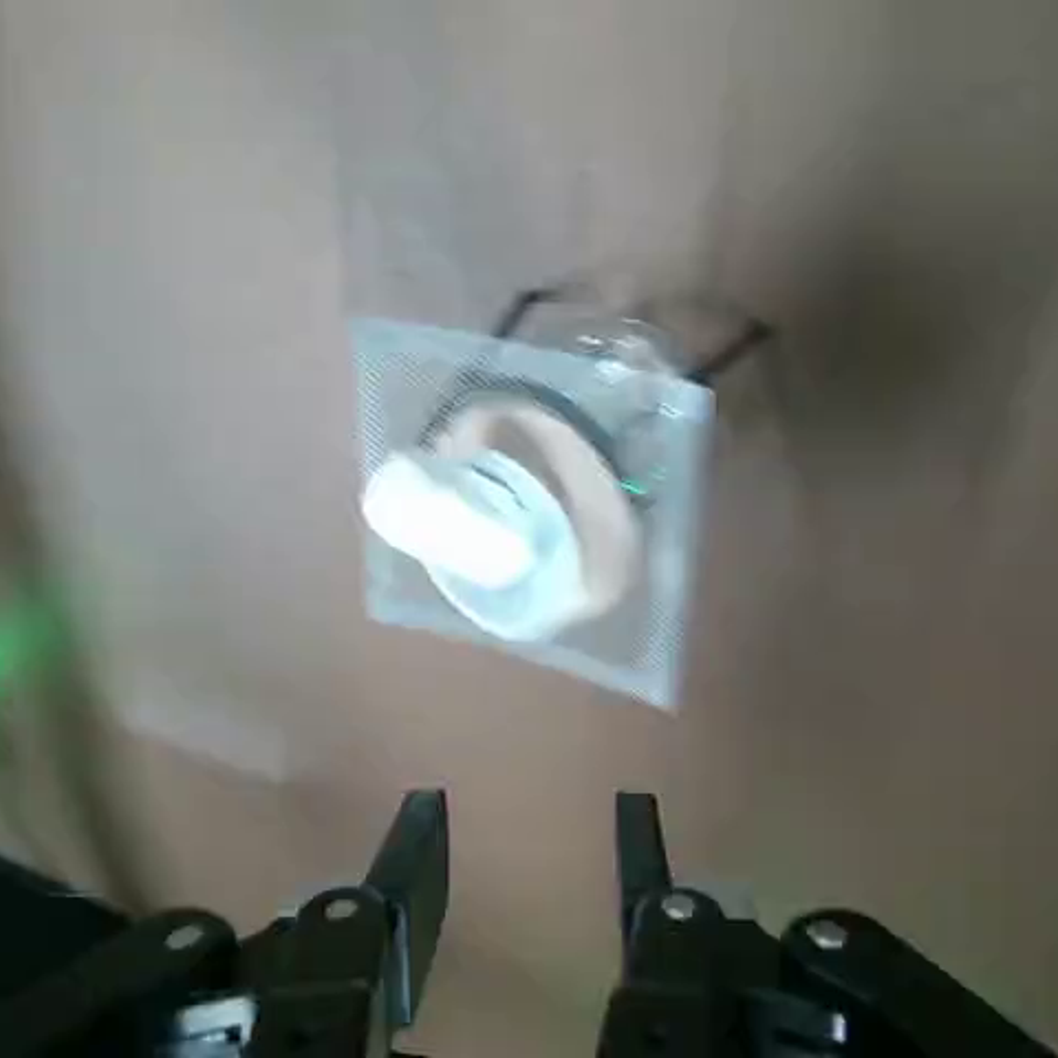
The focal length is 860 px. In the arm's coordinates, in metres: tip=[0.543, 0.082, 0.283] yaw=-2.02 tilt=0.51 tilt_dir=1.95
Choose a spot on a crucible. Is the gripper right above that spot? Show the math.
Crucible: pixel (589, 519)
Where the gripper would land: (777, 388)
Offset right in the image ≈ -0.041 m
Offset up in the image ≈ -0.009 m
Image right, in the arm's axes = (cos(yaw), sin(yaw)) = (cos(-2.02), sin(-2.02)) = (-0.434, -0.901)
Image up, in the arm's axes = (-sin(yaw), cos(yaw)) = (0.901, -0.434)
Move = offset right * image right + offset up * image up = -0.041 * (-0.434, -0.901) + (-0.009) * (0.901, -0.434) = (0.010, 0.041) m
Goal = tip + move = (0.543, 0.082) + (0.010, 0.041) = (0.553, 0.123) m
Distance to move = sqrt(0.010^2 + 0.041^2) = 0.042 m
Lined up (within 0.02 m)? 0.042 >= 0.02, so no
